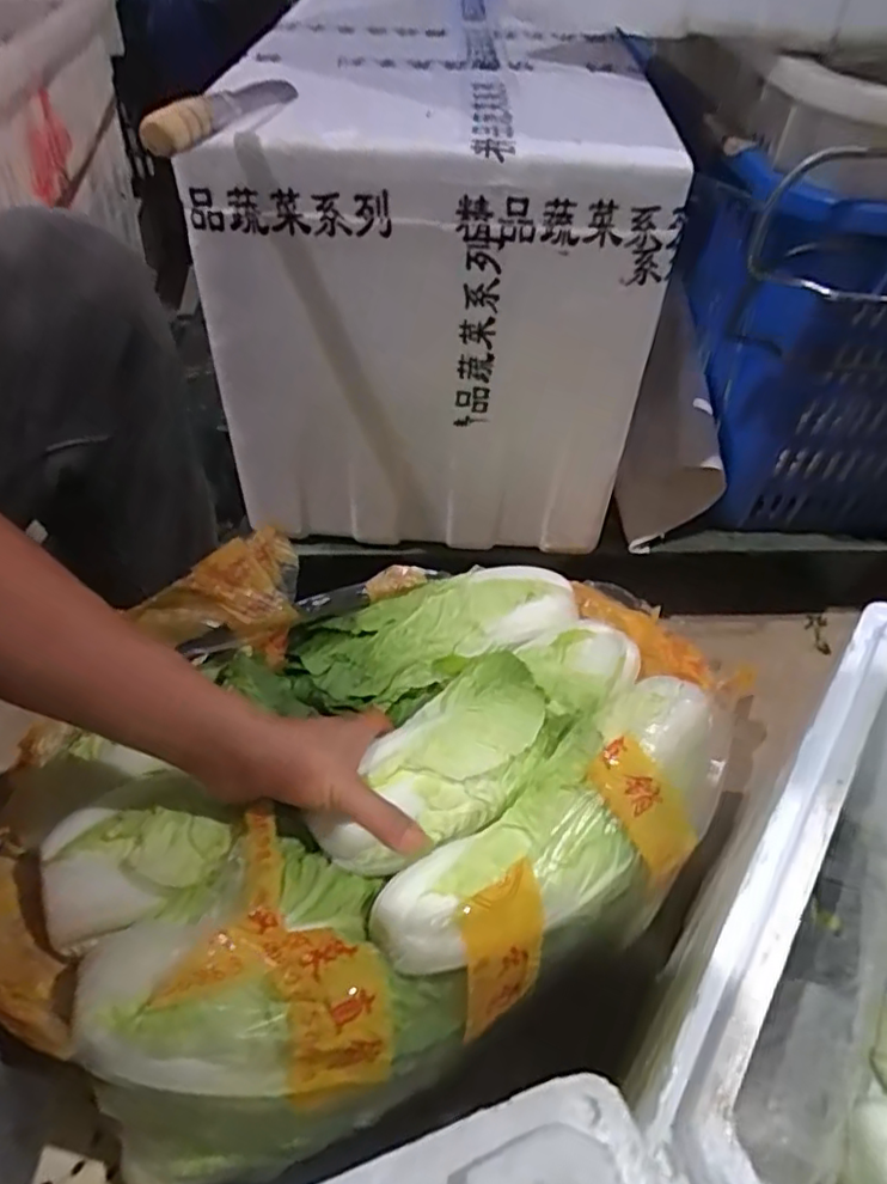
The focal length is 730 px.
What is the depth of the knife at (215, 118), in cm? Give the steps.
Edge pixels: (143, 147), (286, 81)
Physical span across the line of sight ≈ 11.0 cm
Span in the image = √((286 - 143)² + (147 - 81)²) = 157 px
Depth = focal length · physical span / span in the image = 730 · 11.0 / 157 = 51.1 cm
